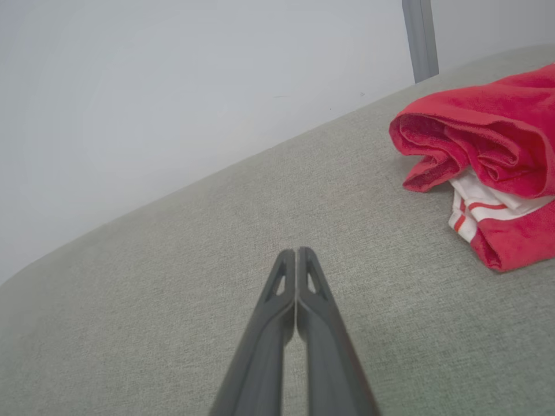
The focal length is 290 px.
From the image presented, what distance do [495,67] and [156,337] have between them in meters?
0.46

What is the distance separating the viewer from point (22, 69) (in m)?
0.49

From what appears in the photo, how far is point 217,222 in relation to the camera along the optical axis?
12.53 inches

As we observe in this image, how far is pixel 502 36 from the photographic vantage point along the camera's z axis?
53.9 cm

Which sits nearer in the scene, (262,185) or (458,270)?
(458,270)

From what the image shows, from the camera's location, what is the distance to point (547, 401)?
11.4cm

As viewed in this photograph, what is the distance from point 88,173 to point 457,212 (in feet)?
2.22

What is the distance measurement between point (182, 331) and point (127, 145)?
1.571 feet

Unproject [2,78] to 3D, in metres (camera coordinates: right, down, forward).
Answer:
(-0.481, -0.228, 0.493)

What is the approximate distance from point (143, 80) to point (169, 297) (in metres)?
0.43

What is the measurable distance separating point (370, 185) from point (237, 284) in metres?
0.14

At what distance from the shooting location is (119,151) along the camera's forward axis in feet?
1.94

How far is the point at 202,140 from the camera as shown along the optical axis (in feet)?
1.95

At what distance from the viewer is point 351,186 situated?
10.17 inches

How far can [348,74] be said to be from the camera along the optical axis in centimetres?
53.7

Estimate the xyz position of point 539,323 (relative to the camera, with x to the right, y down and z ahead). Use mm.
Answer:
(131, 58, 132)

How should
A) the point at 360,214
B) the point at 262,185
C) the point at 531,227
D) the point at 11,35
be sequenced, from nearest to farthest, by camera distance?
1. the point at 531,227
2. the point at 360,214
3. the point at 262,185
4. the point at 11,35

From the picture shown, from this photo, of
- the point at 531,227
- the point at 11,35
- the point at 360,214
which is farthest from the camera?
the point at 11,35

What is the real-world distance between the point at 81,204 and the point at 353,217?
648mm

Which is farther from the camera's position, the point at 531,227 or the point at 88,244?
the point at 88,244

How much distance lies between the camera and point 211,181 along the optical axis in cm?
41.4

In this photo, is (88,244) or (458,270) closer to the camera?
(458,270)

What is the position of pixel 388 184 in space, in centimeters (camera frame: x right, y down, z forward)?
(9.6, -2.0, 23.9)
